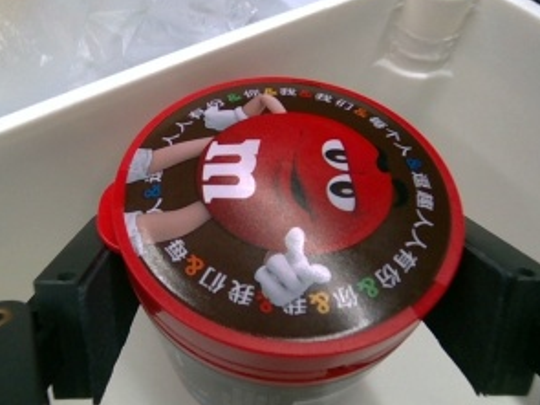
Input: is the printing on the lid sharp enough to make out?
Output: yes, mostly clear
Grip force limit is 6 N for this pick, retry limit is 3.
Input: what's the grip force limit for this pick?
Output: 6 N
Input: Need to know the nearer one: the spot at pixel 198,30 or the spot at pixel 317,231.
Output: The spot at pixel 317,231.
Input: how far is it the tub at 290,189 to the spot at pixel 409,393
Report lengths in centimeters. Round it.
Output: 10 centimeters.
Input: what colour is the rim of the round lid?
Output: red
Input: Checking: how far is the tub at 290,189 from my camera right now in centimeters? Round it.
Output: 6 centimeters.
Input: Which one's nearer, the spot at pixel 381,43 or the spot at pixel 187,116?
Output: The spot at pixel 187,116.
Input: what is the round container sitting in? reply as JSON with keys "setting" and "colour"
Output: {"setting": "bin with raised sides", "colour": "white"}
